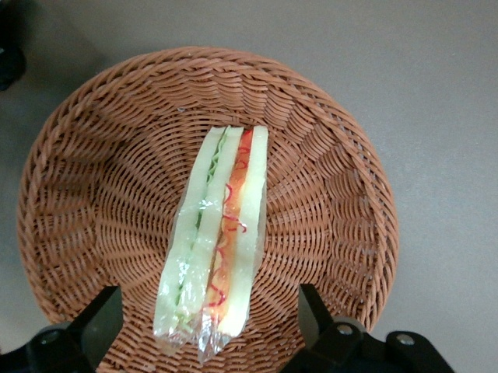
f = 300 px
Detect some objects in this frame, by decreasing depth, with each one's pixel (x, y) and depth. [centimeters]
brown wicker basket: [103, 183]; 26.5 cm
wrapped sandwich: [215, 253]; 16.6 cm

